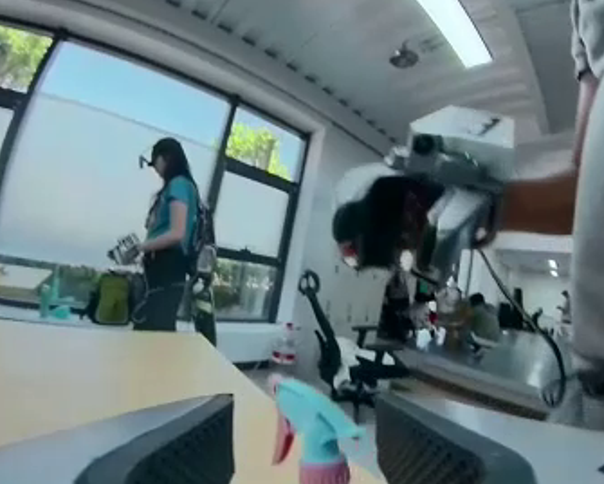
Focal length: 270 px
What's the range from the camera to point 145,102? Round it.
approx. 7 ft
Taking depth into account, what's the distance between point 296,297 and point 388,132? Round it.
approx. 8 ft
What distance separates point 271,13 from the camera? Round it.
approx. 6 ft
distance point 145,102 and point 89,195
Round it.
approx. 3 ft
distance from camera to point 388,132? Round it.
approx. 11 ft
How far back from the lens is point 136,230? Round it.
approx. 7 ft
